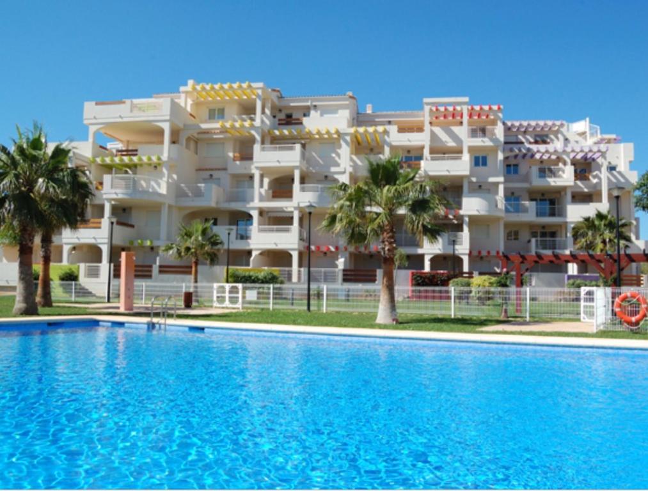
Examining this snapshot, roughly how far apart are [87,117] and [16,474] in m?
39.0

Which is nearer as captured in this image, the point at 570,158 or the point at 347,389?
the point at 347,389

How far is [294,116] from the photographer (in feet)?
146

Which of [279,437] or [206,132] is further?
[206,132]

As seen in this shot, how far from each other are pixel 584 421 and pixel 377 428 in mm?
3075

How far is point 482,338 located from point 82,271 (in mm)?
26572

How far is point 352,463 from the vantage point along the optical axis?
608cm

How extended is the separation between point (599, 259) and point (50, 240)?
2412 cm

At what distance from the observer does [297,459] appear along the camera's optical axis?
20.3 feet

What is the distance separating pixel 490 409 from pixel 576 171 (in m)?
40.9

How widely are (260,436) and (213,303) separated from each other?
19.7 m

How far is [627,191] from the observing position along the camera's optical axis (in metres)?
42.9

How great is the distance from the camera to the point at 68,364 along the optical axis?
466 inches

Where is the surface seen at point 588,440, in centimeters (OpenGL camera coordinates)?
(339, -250, -699)

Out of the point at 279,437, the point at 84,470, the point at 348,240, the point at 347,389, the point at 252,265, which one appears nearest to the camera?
the point at 84,470

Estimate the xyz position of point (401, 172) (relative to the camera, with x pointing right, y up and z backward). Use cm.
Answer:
(279, 264, -1966)

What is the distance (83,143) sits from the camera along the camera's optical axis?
131 feet

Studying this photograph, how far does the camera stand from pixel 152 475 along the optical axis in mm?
5605

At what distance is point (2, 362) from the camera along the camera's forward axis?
38.8 ft

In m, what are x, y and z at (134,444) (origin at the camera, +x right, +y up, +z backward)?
(-2.28, -2.38, -6.55)

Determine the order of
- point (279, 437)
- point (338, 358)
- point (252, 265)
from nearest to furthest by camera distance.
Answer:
point (279, 437)
point (338, 358)
point (252, 265)

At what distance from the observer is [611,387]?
1029cm

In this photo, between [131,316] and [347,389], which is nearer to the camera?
[347,389]
